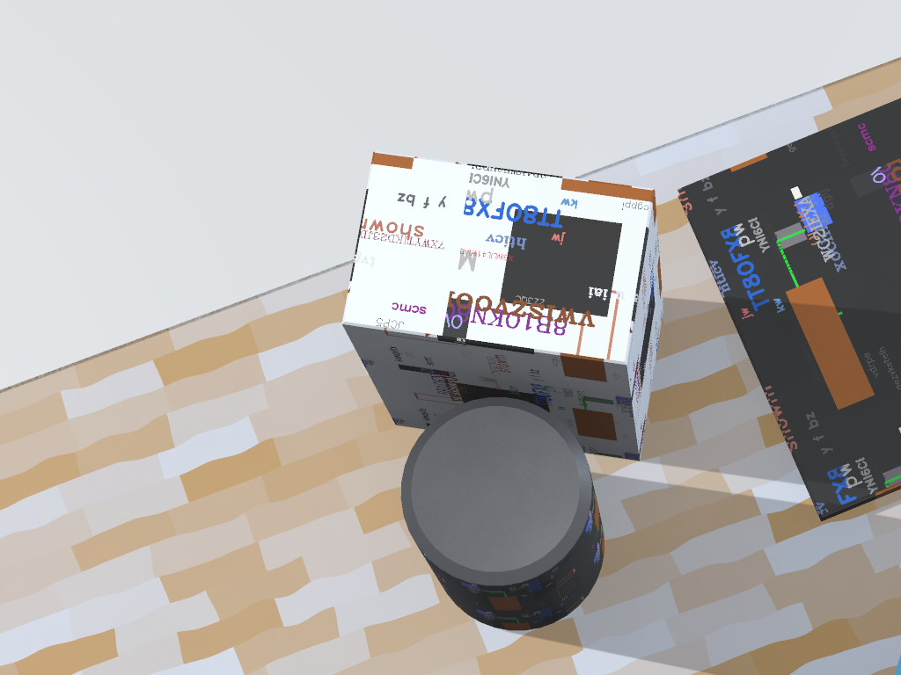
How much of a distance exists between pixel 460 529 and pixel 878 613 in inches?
7.57

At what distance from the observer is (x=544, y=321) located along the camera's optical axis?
0.942m

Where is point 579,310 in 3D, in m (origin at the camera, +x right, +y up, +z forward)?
(0.043, 0.009, 0.941)

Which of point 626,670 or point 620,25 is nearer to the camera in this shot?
point 626,670

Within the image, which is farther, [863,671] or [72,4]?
[72,4]

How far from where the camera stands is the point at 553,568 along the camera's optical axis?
0.972m

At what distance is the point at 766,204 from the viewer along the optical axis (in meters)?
1.105

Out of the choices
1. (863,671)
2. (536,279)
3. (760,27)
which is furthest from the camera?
(760,27)

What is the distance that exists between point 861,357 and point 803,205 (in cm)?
6.4

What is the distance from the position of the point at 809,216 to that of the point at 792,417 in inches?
3.15

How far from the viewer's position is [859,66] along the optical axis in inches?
70.15

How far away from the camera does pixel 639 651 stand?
1078 millimetres

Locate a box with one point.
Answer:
(508,295)

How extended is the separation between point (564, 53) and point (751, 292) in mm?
724

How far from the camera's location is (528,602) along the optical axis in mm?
1014

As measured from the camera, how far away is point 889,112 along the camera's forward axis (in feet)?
3.639

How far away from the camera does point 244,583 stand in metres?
1.098

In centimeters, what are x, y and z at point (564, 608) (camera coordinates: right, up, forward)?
(4.3, -10.1, 106.1)
